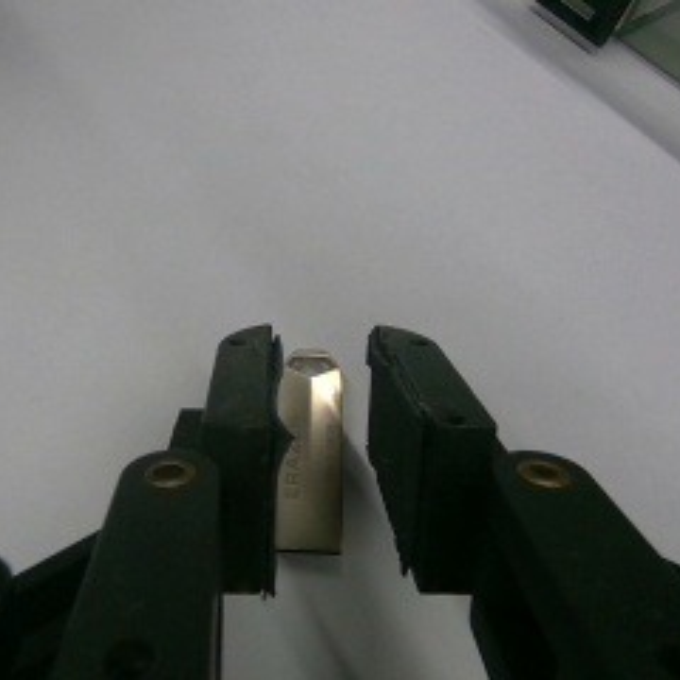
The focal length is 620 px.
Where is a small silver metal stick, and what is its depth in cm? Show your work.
Pixel: (310, 468)
Edges: (308, 550), (313, 349)
Size in the image = sqrt((313 - 308)**2 + (550 - 349)**2) = 201 px
Physical size ~ 3.7 cm
Distance = focal length * physical size / size in the image = 620 * 3.7 / 201 = 11.4 cm
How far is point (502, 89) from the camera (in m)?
0.162
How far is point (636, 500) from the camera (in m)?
0.113
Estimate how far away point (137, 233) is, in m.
0.141
